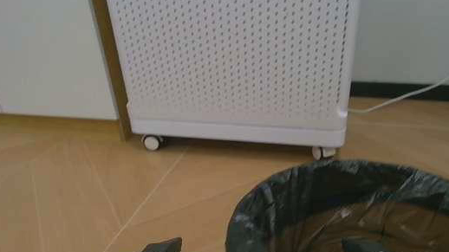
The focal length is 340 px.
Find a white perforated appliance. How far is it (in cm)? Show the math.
Location: (235, 43)
Edges: (120, 54), (353, 54)
Span in pixels = 353 − 120 = 233 px
Physical span ≈ 54.1 cm
Distance = focal length × physical span / span in pixels = 340 × 54.1 / 233 = 78.9 cm
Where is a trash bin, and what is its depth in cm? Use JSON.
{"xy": [290, 226], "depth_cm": 35.8}
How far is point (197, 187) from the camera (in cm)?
79.6
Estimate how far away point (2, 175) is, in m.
0.87
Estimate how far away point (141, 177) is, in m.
0.84
